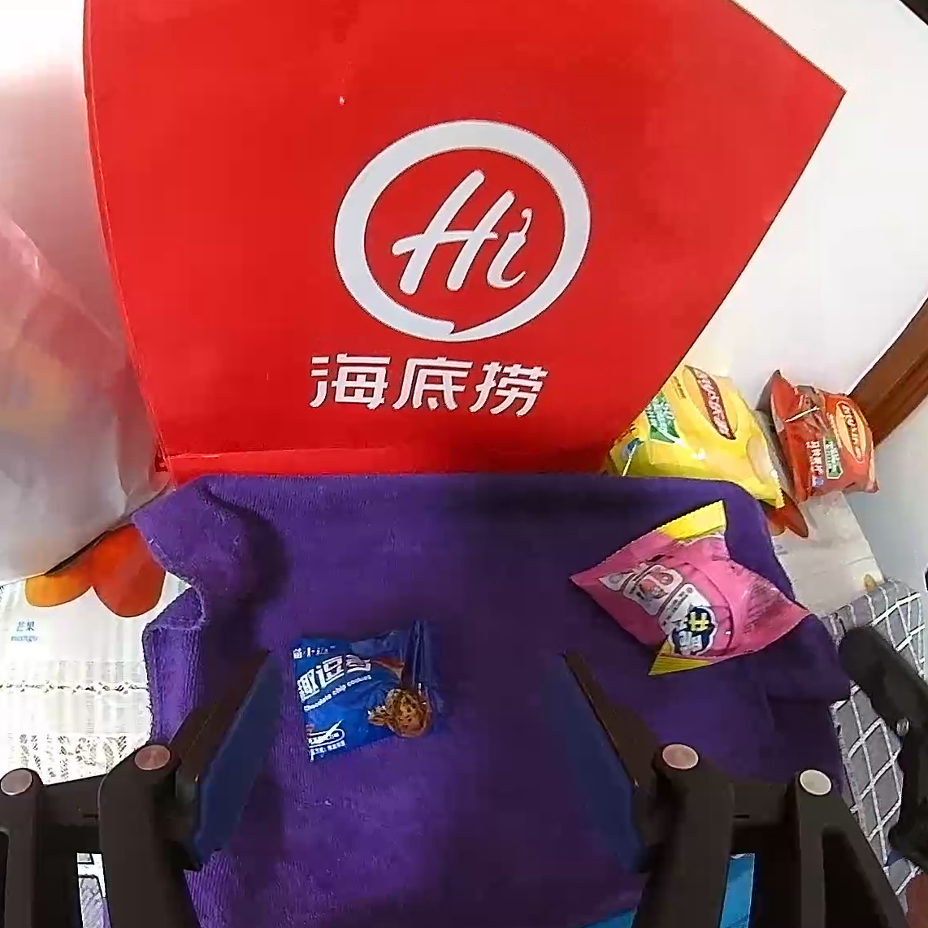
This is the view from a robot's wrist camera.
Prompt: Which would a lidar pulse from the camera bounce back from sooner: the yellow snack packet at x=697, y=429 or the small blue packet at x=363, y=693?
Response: The small blue packet

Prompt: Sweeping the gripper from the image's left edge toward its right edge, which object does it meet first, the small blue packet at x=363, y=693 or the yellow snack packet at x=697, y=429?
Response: The small blue packet

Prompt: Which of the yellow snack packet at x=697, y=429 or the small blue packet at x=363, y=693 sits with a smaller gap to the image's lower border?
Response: The small blue packet

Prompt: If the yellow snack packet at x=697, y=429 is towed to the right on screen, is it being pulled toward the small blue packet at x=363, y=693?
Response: No

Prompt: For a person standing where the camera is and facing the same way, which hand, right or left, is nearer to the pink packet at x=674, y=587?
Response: Right

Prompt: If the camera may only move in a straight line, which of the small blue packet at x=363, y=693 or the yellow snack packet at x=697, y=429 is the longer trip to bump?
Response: The yellow snack packet

